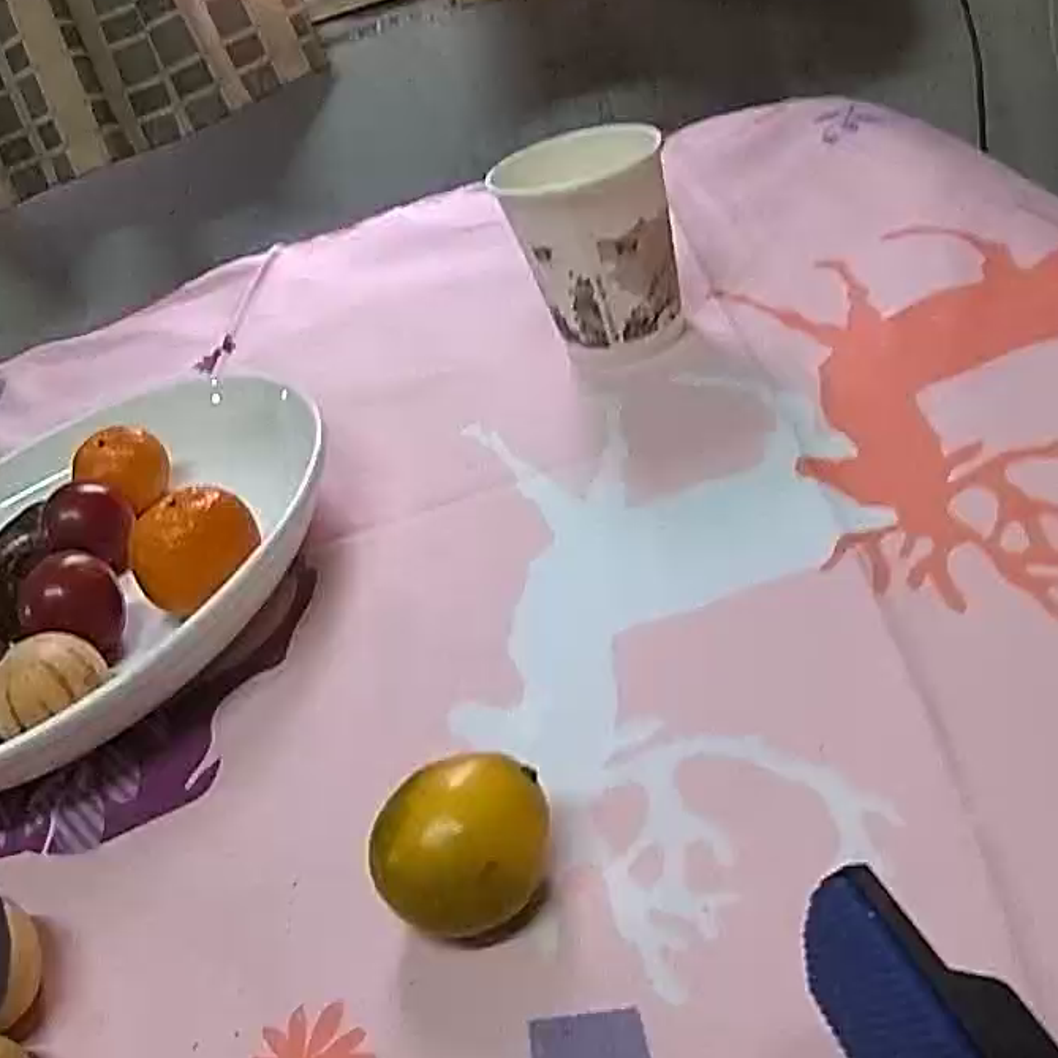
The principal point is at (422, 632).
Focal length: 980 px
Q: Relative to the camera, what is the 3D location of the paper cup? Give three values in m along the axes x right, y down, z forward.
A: (0.063, -0.144, 0.332)
